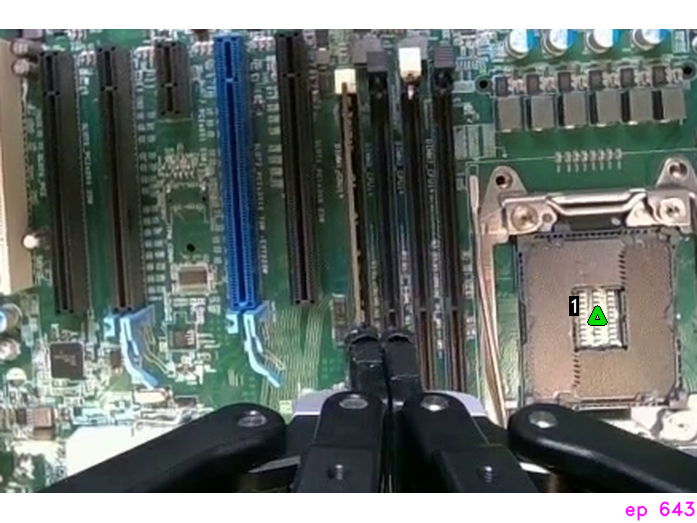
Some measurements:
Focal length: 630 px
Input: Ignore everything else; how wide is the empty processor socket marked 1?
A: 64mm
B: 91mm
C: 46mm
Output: C
